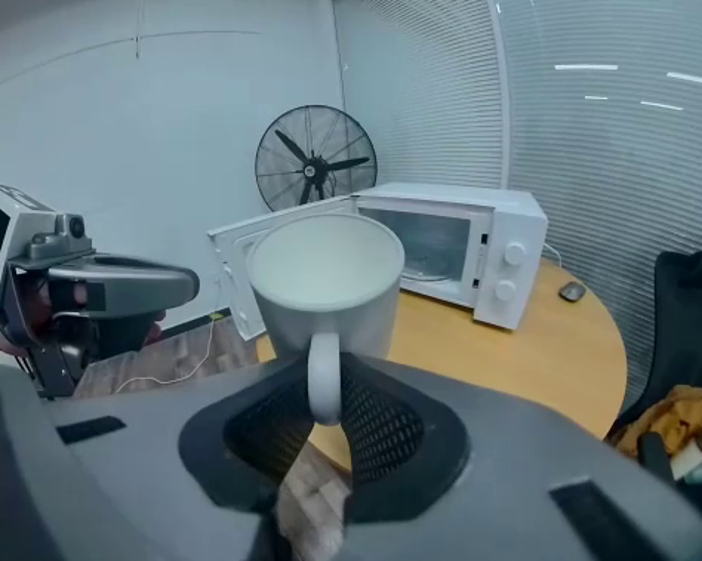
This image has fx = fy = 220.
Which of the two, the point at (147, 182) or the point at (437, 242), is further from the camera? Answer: The point at (147, 182).
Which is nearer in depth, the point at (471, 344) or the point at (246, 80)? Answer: The point at (471, 344).
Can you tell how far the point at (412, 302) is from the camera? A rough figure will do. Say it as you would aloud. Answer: Fifty-seven centimetres.
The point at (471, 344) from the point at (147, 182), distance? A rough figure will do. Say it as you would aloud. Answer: One hundred seventy centimetres.
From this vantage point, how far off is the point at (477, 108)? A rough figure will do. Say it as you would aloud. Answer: Seventy-four centimetres.
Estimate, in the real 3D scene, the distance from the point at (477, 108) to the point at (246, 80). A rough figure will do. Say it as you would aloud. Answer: One hundred forty-one centimetres.
